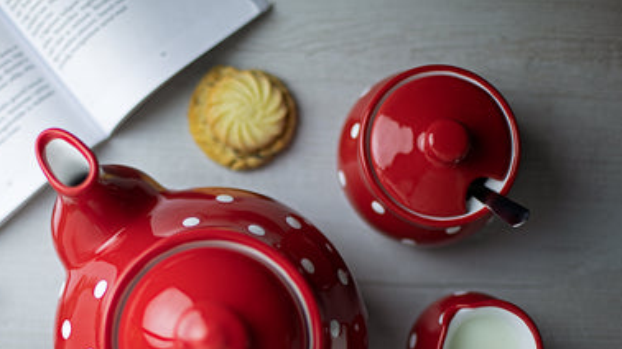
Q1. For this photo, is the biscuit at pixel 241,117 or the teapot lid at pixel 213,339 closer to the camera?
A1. the teapot lid

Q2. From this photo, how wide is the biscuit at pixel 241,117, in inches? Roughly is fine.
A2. 2 in

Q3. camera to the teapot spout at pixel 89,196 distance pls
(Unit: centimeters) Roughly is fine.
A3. 39 cm

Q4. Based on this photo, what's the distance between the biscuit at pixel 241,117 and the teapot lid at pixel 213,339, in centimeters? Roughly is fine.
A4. 21 cm

